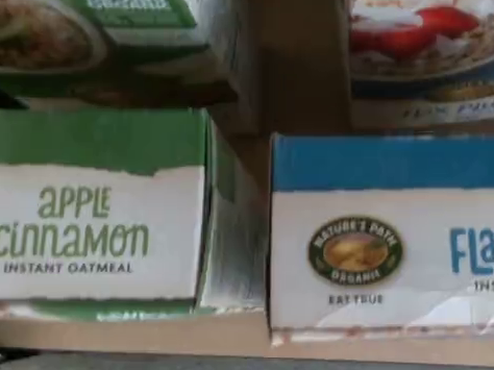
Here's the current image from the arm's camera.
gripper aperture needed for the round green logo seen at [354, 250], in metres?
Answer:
About 0.029 metres.
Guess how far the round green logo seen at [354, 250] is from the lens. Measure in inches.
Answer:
Somewhere near 7.6 inches.
